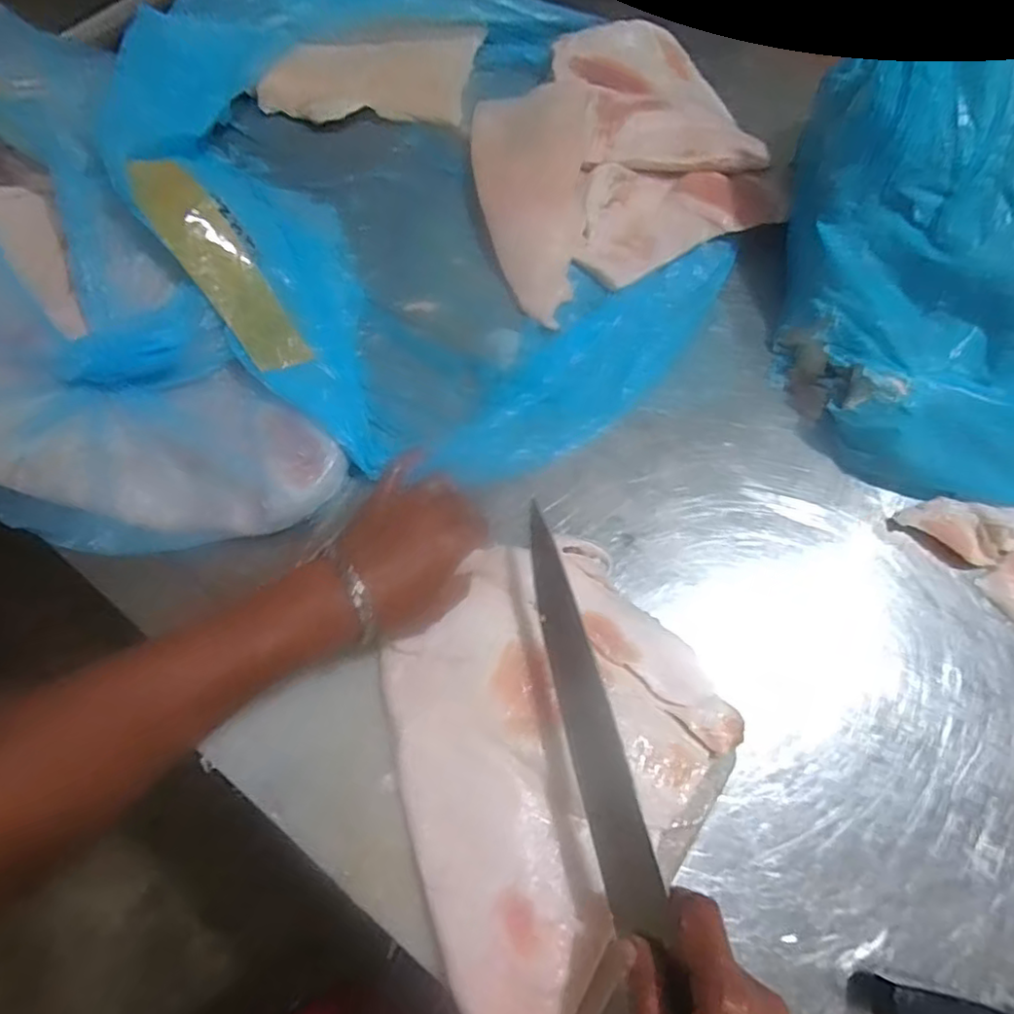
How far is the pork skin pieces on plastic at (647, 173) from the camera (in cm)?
66.4
